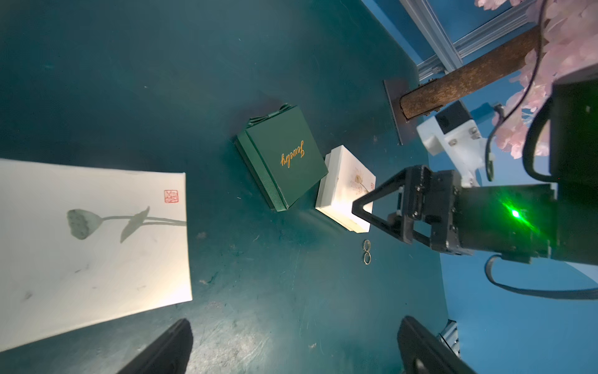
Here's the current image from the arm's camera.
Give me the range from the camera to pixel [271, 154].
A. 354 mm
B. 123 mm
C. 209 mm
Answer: C
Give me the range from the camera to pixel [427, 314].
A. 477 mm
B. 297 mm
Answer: A
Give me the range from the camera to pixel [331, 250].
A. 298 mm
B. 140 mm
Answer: A
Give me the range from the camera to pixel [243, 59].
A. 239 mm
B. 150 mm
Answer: A
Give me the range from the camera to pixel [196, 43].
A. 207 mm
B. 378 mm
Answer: A
